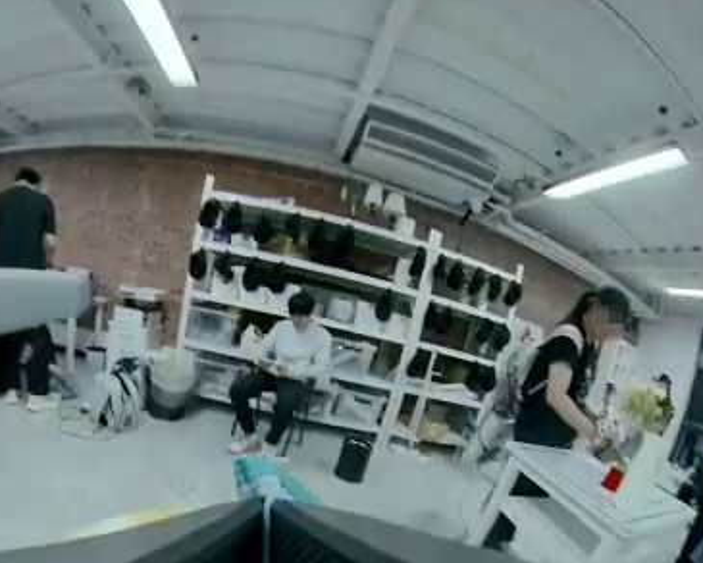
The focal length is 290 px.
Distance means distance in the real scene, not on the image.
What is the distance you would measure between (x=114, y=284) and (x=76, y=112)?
2.144 metres

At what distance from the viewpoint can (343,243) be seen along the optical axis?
2500 millimetres

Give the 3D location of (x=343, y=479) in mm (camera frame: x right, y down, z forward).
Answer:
(11, 1377, 1769)

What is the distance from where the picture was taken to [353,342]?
2466 mm

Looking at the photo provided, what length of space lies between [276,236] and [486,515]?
7.944 ft

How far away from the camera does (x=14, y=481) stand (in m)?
0.571

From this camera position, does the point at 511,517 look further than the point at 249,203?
No

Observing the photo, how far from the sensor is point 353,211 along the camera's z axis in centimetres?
282.6

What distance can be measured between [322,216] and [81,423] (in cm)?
249.7

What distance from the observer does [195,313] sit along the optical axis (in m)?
2.209

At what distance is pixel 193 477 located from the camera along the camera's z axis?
127.0 cm

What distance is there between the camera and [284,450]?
1809 millimetres

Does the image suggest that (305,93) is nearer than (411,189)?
Yes

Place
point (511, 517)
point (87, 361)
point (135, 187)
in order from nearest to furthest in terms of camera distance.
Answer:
point (511, 517) < point (87, 361) < point (135, 187)

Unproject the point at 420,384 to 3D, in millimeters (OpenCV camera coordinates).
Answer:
(671, 919, 2626)

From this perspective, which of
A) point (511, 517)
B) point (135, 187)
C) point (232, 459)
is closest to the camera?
point (511, 517)

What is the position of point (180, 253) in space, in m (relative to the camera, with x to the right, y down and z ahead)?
(-1.768, -0.373, 2.757)

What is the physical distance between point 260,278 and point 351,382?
1.252 meters

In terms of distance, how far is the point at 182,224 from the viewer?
2.780 meters

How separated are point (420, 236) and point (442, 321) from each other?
1.138 metres

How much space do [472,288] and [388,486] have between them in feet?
6.238

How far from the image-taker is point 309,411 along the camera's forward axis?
2.348 m

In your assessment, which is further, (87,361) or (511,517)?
(87,361)
